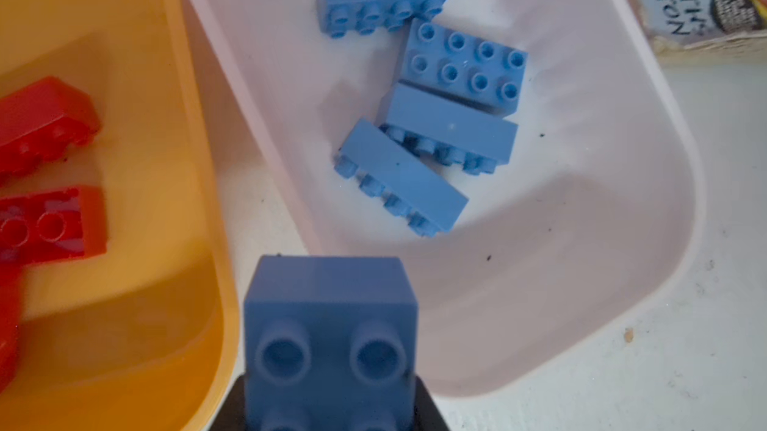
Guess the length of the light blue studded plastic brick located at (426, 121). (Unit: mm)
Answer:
66 mm
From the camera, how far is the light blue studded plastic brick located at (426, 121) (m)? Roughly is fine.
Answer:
0.20 m
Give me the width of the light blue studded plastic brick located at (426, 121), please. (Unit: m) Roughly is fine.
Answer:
0.03 m
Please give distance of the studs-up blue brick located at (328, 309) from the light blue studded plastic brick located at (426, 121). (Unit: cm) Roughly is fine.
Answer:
14 cm
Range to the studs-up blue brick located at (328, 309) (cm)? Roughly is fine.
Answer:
7 cm
